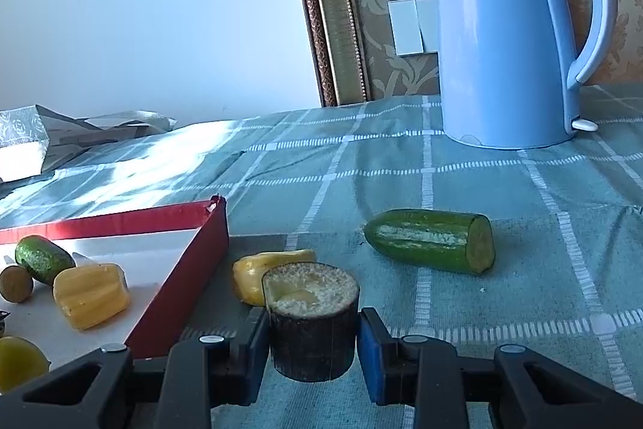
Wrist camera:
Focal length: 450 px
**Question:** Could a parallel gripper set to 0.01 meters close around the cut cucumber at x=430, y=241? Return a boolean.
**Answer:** False

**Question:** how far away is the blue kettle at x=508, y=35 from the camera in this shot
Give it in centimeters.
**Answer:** Somewhere near 35.7 centimeters.

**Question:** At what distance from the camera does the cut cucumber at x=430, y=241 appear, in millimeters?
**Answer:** About 238 millimeters from the camera.

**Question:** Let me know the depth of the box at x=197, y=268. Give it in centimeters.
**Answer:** About 25.9 centimeters from the camera.

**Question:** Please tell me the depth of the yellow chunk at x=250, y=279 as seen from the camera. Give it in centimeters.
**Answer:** The depth is 23.9 centimeters.

